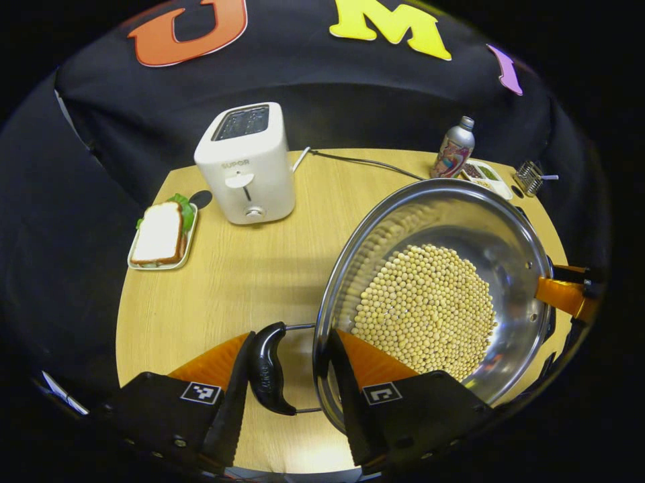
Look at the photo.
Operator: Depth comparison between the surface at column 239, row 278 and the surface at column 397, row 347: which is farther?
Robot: surface at column 239, row 278
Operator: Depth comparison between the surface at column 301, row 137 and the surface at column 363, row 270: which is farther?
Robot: surface at column 301, row 137
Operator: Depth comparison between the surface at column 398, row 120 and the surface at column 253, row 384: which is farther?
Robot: surface at column 398, row 120
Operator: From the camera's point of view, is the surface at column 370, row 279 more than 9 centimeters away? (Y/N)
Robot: Y
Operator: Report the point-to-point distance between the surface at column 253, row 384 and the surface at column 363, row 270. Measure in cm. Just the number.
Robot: 12.3
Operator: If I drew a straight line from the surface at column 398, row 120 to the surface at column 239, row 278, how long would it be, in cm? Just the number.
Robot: 49.6
